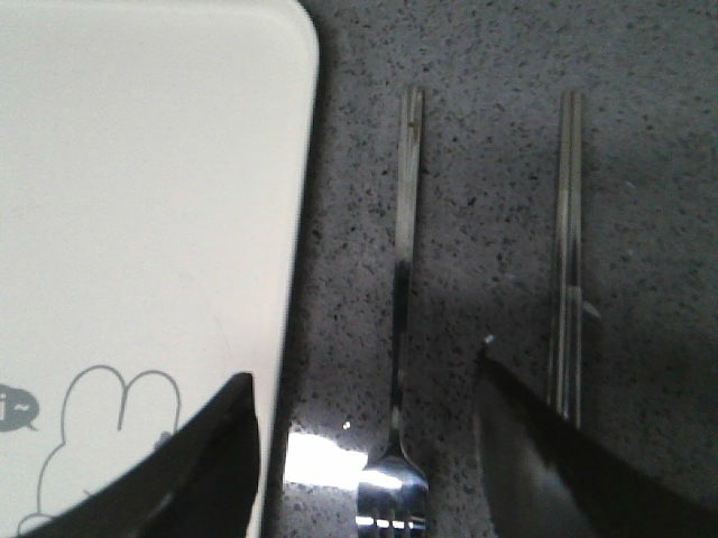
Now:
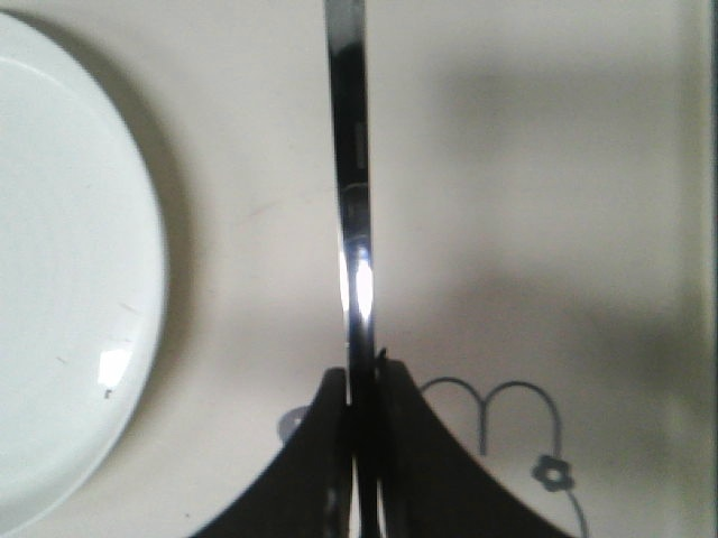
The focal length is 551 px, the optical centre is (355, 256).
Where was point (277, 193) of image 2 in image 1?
out of view
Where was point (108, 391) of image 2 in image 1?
out of view
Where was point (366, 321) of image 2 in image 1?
moved
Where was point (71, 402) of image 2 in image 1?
out of view
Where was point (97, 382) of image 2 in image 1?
out of view
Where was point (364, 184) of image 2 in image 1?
moved
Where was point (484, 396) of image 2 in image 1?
[128, 381]
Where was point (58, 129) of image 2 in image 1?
out of view
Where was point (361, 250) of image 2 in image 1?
moved
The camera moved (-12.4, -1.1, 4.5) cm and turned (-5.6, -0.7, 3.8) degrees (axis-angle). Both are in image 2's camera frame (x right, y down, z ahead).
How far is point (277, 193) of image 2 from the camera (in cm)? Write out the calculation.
In image 1: out of view, so can't triangulate
Estimated depth ≈ 18.7 cm
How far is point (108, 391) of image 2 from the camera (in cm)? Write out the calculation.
In image 1: out of view, so can't triangulate
Estimated depth ≈ 18.9 cm
